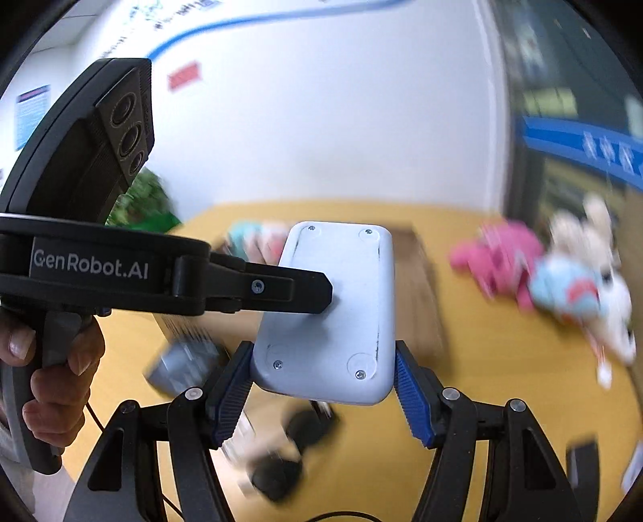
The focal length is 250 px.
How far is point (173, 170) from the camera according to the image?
105.7cm

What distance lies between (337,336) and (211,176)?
47.51 inches

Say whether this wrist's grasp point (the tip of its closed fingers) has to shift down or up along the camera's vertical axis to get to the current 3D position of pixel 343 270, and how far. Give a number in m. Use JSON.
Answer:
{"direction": "up", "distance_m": 0.040}

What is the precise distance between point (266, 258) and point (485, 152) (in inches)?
35.45

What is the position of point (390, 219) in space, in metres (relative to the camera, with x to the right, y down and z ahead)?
(0.223, -0.195, 0.776)

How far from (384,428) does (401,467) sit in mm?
56

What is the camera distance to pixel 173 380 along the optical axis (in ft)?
0.879

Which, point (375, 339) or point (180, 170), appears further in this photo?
point (180, 170)

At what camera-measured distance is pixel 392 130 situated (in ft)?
2.543

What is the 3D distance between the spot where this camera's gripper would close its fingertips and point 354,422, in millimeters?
189

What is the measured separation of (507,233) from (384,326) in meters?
0.486

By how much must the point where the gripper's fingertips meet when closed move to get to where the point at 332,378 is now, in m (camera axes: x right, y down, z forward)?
(0.003, 0.002, -0.040)

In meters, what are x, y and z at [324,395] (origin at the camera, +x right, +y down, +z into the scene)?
(0.001, 0.045, 0.088)

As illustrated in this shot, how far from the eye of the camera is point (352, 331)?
3.83 inches

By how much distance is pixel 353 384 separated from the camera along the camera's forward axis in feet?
0.286

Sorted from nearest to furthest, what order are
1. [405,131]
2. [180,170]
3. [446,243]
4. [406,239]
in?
[406,239]
[446,243]
[405,131]
[180,170]

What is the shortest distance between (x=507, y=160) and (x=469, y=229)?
399 millimetres

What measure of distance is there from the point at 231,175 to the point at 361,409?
1087 millimetres

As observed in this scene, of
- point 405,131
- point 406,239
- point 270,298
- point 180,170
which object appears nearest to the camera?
point 270,298

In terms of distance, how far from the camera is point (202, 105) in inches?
32.84

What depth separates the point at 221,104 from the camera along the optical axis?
2.707 feet

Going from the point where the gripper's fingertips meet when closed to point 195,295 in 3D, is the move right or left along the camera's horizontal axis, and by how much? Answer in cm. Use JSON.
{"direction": "left", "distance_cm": 3.3}

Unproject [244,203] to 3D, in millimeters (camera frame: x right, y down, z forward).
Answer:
(-364, -351, 1074)

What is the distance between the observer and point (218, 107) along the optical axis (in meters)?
0.834

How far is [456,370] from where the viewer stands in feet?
0.972

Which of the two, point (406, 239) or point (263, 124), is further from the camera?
point (263, 124)
